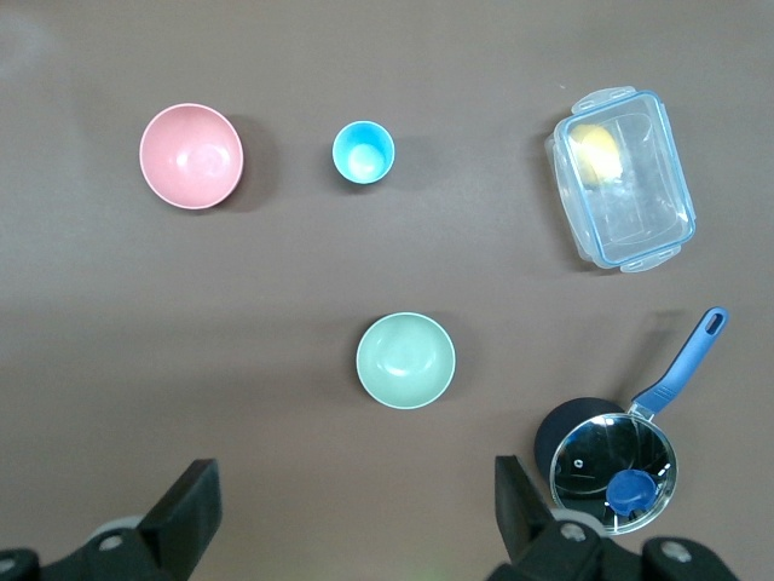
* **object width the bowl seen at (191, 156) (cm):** 13.4
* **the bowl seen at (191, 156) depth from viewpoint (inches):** 25.6
